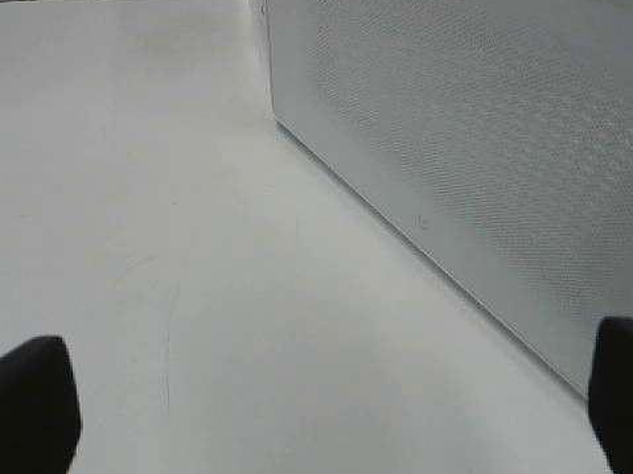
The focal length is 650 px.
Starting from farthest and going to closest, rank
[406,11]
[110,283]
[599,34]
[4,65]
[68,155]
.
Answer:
[4,65] > [68,155] > [110,283] > [406,11] > [599,34]

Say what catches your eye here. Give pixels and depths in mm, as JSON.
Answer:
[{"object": "door", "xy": [510, 165], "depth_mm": 316}]

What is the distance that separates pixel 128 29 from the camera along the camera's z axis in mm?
598

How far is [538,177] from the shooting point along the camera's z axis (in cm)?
30.5

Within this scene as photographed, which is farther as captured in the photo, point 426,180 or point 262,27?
point 262,27

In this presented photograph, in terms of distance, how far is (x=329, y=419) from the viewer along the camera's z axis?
35.3cm

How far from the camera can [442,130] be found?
0.347 m

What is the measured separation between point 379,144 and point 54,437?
31.4 cm

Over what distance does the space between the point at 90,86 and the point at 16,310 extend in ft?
0.726

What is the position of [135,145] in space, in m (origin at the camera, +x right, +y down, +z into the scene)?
(-0.136, -0.069, 0.496)

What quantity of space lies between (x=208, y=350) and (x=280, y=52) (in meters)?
0.208

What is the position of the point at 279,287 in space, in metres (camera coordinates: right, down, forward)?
(-0.023, 0.031, 0.410)

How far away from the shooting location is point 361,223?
0.443 metres

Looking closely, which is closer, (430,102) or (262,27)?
(430,102)

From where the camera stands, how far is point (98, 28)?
1.967ft

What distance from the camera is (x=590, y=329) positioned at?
324mm

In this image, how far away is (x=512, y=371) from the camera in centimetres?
37.0

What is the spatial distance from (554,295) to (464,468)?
0.329 ft
